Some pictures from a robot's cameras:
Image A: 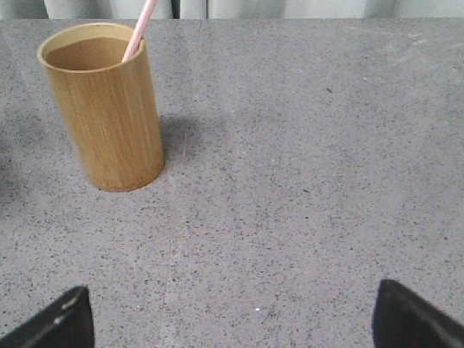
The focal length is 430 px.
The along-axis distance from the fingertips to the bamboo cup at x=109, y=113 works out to 244 mm.
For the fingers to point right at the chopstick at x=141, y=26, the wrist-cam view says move up.
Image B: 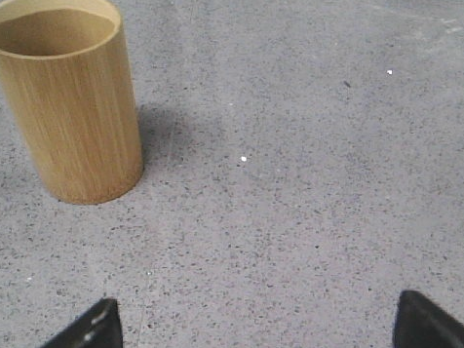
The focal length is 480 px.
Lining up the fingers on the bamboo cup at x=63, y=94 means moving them 118 mm left and 29 mm up.
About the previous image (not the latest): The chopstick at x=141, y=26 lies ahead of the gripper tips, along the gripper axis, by 263 mm.
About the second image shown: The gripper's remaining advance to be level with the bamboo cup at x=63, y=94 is 188 mm.
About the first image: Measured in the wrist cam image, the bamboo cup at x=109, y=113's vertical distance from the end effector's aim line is 14 mm up.
